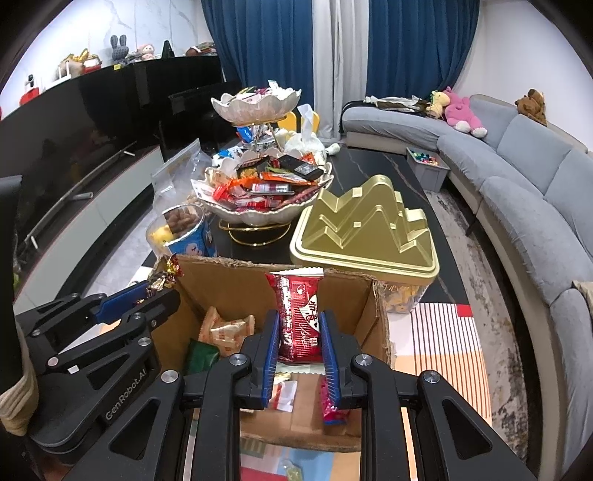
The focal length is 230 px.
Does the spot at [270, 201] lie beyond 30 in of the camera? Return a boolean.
False
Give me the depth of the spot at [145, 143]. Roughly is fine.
51 in
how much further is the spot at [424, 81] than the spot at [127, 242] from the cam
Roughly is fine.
19 in
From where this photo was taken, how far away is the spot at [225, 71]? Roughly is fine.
72 in
